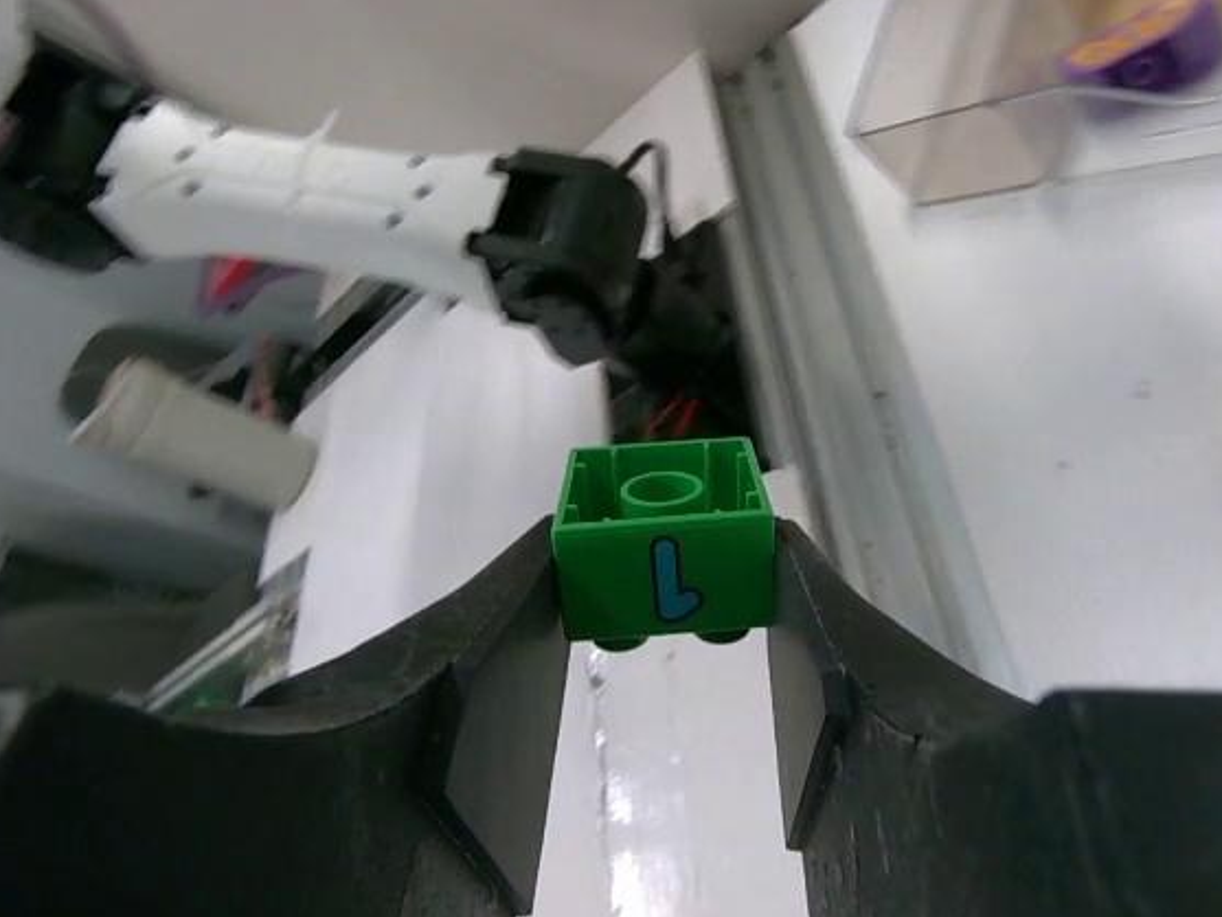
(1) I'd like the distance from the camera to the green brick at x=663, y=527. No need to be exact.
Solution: 5 inches.
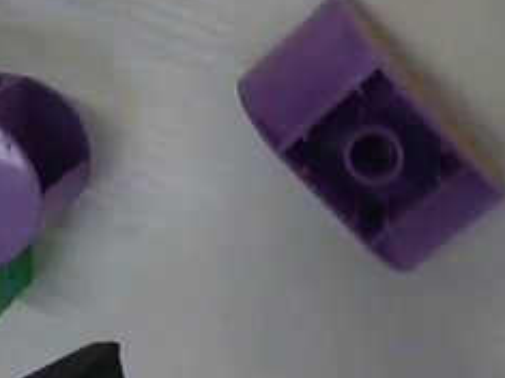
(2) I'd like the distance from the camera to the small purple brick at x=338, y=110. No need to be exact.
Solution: 7 inches.
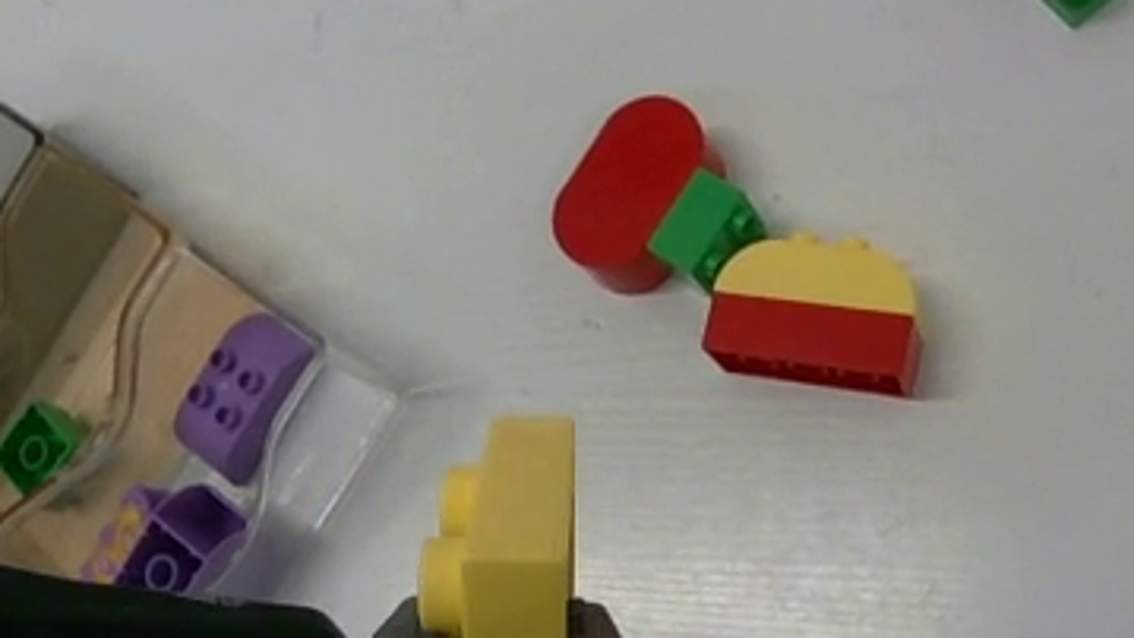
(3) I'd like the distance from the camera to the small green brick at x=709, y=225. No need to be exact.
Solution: 16 inches.
